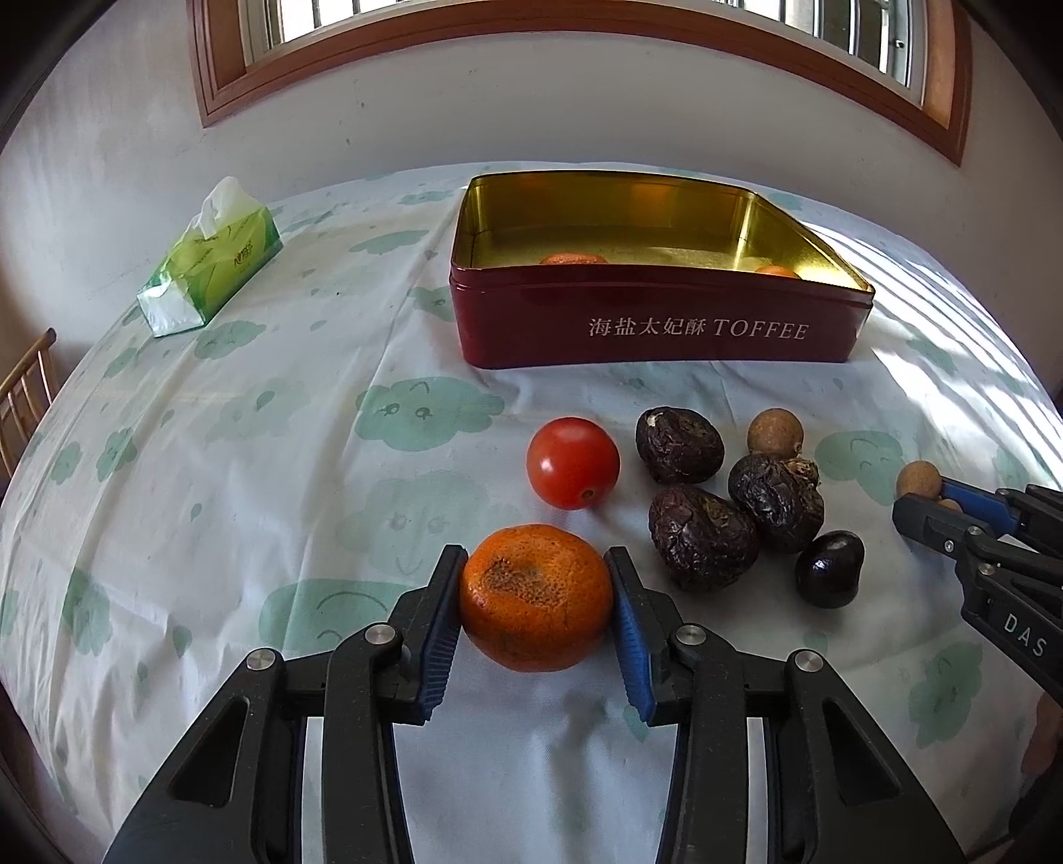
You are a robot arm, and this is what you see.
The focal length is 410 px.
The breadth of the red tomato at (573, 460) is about 3.0 centimeters.
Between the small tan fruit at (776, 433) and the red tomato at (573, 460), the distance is 8.0 centimeters.
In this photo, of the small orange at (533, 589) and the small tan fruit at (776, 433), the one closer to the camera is the small orange.
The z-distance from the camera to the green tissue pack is 24.9 centimeters.
